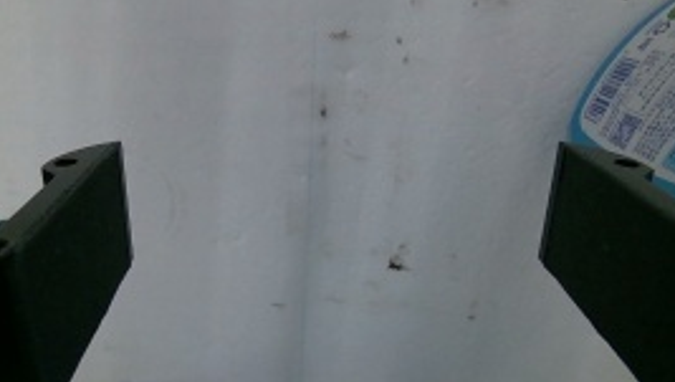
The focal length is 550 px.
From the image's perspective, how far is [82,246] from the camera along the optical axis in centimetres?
8.5

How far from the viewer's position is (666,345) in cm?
8.3

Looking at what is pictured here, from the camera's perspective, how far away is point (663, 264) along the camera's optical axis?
83mm

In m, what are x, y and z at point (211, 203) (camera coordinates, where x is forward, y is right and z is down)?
(0.244, -0.057, 0.006)

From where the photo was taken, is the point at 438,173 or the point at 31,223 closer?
the point at 31,223

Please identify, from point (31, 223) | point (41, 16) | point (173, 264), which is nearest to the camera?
point (31, 223)

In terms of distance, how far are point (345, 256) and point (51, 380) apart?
182mm

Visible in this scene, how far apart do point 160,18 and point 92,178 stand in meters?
0.15

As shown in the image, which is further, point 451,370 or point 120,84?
point 451,370

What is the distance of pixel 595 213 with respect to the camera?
99 millimetres

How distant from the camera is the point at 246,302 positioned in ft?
0.85

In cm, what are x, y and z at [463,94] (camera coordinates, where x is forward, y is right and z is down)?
(22.7, 5.1, -3.9)

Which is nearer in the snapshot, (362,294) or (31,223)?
(31,223)

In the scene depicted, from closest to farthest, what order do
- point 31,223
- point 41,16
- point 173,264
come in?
point 31,223 < point 41,16 < point 173,264

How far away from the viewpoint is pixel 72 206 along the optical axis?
81 mm

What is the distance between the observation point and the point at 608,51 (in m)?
0.22

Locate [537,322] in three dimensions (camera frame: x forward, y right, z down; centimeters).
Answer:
(26.1, 9.0, 5.9)

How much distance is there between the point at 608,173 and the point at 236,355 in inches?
8.48

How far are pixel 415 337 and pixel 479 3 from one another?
0.495 feet

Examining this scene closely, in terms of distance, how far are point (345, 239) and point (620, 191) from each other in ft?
0.54

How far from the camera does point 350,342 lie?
0.27 meters

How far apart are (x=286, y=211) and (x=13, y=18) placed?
143mm

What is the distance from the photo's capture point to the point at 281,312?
0.26m
